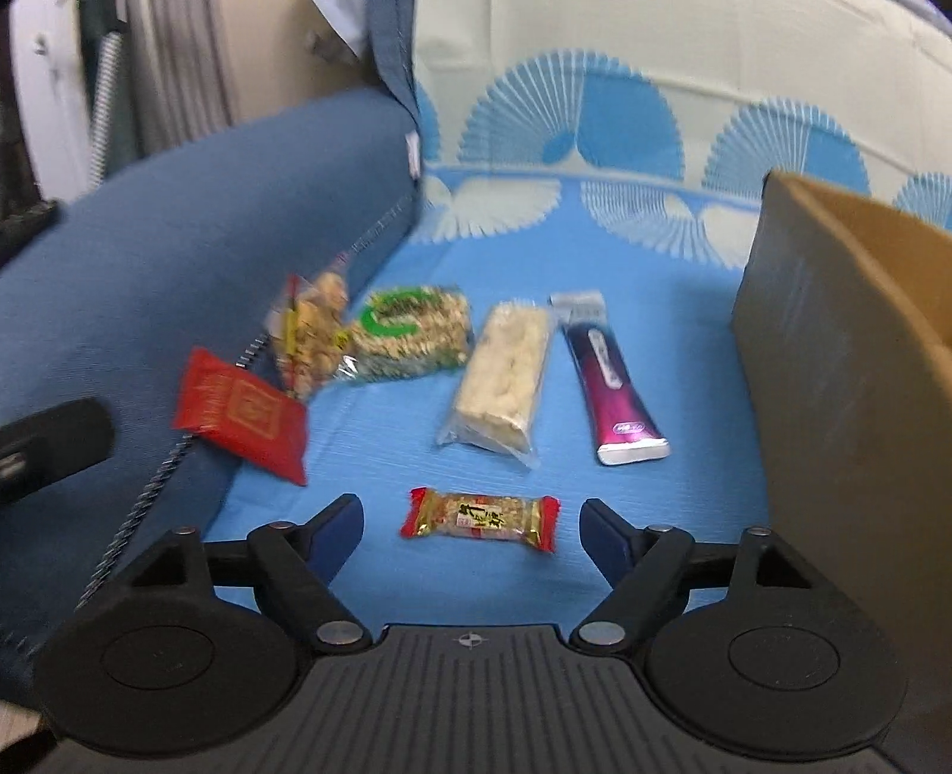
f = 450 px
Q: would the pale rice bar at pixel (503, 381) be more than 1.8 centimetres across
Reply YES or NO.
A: YES
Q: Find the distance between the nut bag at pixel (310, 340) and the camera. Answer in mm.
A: I'd say 254 millimetres.
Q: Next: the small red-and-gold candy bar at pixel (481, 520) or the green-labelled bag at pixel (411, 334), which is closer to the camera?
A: It looks like the small red-and-gold candy bar is nearer.
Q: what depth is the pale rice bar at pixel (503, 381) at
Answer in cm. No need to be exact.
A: Its depth is about 23 centimetres.
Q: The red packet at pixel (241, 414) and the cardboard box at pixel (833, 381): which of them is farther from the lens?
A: The red packet lies farther out.
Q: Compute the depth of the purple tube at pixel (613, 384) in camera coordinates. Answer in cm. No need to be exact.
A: Its depth is about 24 centimetres.
